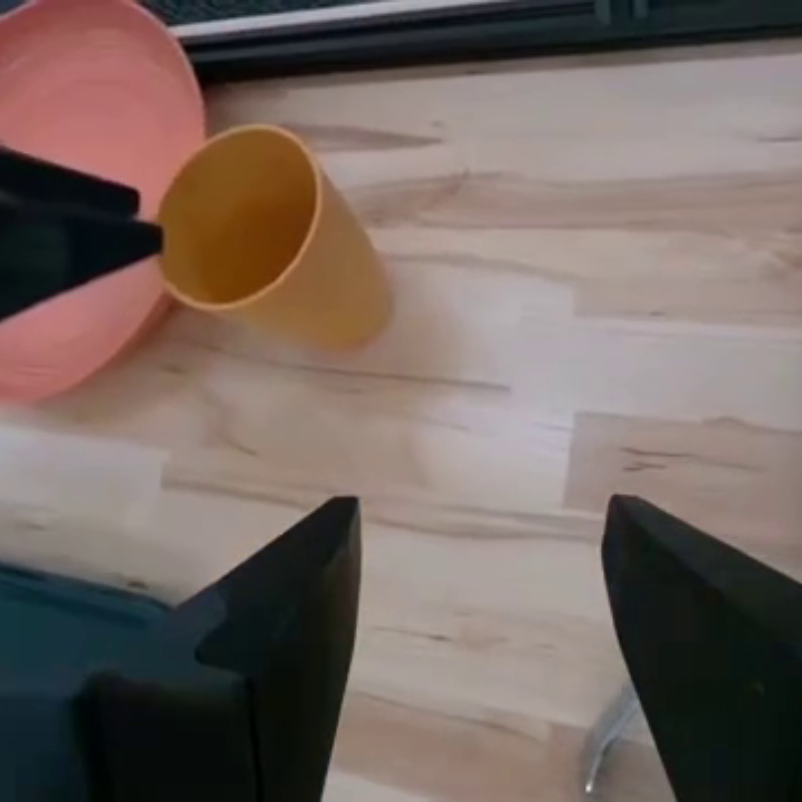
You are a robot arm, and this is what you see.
Tell me the horizontal and vertical moves to align the end effector with the cup. (in centimetres) Digits only. Positive means right and down. Answer: [-6.3, 0.0]
